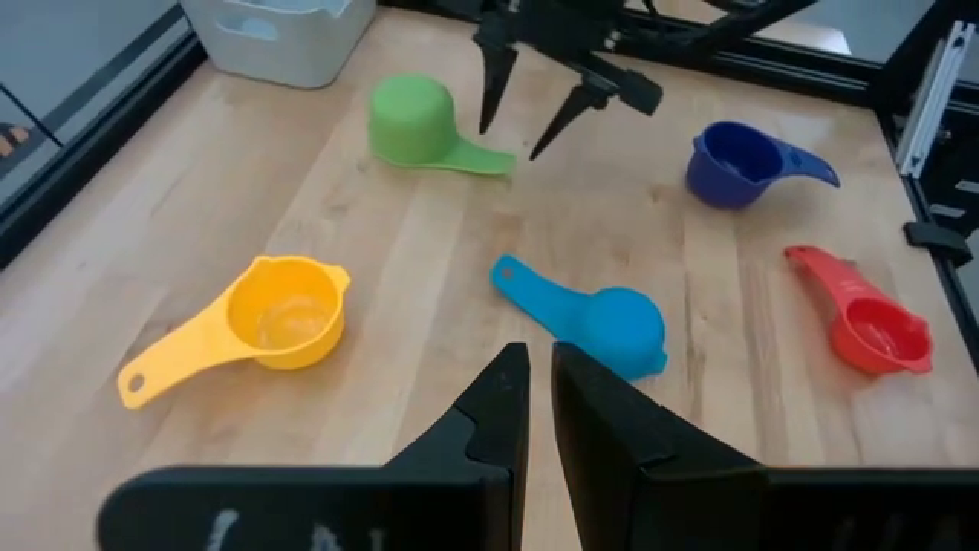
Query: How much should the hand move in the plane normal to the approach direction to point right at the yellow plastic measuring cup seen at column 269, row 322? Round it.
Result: The gripper should go 16 centimeters to the left and 9 centimeters down.
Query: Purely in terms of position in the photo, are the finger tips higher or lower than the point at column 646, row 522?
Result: The finger tips are higher in the photo.
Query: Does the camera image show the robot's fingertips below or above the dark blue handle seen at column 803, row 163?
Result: The robot's fingertips appear below the dark blue handle seen at column 803, row 163 in the camera image.
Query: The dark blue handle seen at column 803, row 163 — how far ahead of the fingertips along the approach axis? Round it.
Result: 35 centimeters from the fingertips.
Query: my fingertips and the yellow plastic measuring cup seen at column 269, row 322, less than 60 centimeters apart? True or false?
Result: True.
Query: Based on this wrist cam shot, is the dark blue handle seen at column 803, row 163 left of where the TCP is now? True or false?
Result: False.
